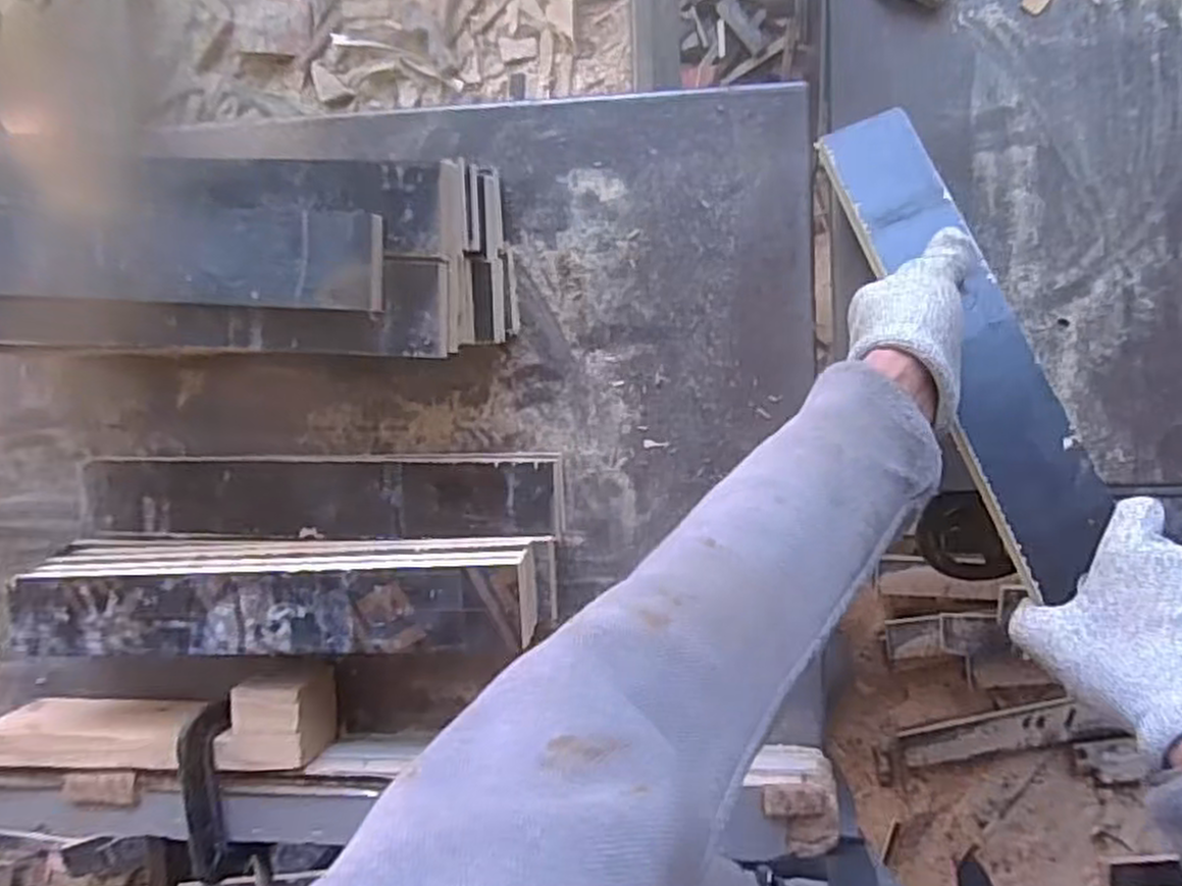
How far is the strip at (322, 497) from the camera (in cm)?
63.1
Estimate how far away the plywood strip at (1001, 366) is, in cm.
50.4
